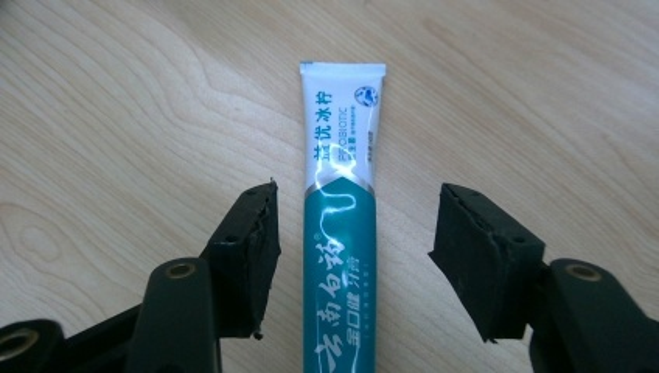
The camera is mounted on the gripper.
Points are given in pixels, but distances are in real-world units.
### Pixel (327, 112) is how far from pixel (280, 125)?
30 millimeters

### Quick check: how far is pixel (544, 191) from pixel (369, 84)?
108 millimeters

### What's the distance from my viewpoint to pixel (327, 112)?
167 millimeters

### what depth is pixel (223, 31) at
195 millimeters

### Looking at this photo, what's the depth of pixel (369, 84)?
175 millimeters

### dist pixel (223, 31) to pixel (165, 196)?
100 millimeters

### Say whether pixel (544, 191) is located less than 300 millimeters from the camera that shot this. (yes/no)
Yes

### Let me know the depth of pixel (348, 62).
191 millimeters

